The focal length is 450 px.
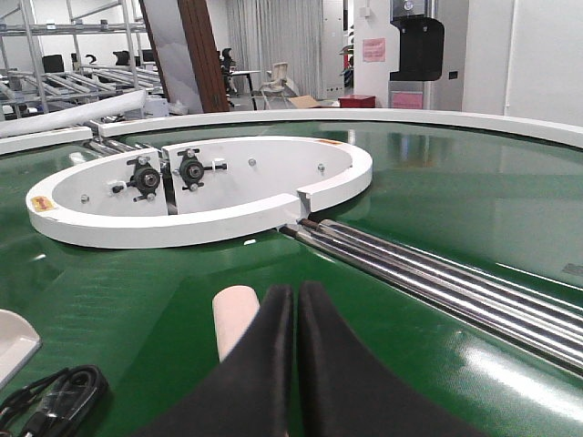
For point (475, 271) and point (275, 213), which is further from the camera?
point (275, 213)

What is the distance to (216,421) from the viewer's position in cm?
6.1

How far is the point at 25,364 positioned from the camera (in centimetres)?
40.6

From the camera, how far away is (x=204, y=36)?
1.990m

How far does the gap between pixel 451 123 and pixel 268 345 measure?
1.412m

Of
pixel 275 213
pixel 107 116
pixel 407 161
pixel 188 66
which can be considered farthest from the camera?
pixel 188 66

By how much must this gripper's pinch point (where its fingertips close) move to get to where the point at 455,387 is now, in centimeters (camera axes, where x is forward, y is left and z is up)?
(22.7, -12.5, -11.2)

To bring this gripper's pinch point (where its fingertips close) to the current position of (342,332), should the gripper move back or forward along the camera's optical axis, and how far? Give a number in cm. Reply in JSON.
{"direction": "back", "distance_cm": 2.8}

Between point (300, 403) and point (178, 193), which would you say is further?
point (178, 193)

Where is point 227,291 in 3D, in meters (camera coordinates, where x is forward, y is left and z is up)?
(0.389, 0.056, -0.078)

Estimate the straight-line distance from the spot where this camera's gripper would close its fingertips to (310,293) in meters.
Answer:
0.009

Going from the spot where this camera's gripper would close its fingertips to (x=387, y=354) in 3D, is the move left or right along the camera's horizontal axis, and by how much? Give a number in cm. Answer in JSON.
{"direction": "right", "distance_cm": 8.2}

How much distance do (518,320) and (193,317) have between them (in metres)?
0.313

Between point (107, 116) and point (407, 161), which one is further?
point (107, 116)

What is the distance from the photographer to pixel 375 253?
577mm

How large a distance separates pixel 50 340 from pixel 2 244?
0.316 metres

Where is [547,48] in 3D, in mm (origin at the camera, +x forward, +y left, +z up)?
(3027, -1697, 1024)

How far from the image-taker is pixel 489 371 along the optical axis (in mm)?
361

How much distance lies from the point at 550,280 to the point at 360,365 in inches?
19.33

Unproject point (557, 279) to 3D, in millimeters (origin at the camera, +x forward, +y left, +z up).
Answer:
(489, -285, -83)

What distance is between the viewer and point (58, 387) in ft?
1.133

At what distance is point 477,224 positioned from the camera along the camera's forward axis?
0.648 metres

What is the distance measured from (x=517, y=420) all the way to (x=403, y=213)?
418mm

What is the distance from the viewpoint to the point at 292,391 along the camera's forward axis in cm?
35.0

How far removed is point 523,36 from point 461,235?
10.190ft

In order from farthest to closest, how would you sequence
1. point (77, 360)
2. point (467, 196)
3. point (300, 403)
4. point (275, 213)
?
1. point (467, 196)
2. point (275, 213)
3. point (77, 360)
4. point (300, 403)

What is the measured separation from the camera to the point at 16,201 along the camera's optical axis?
34.31 inches
